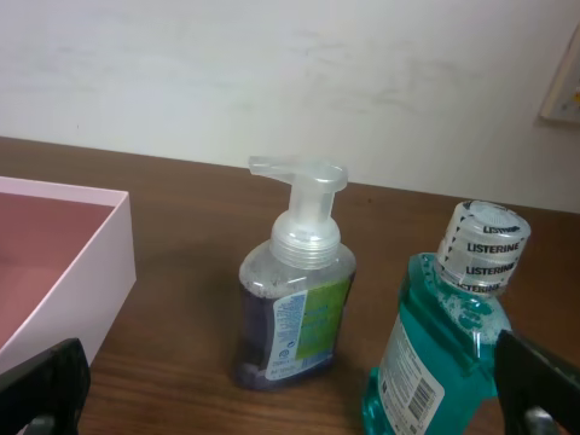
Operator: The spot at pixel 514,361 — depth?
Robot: around 0.081 m
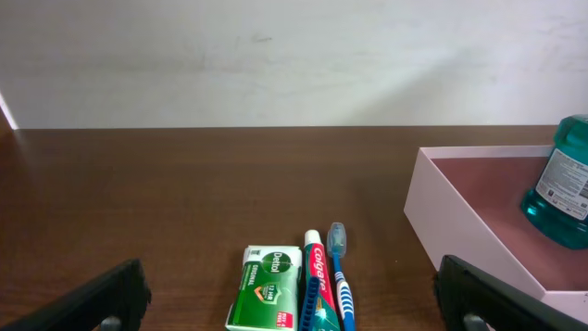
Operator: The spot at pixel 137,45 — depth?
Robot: around 0.528 m
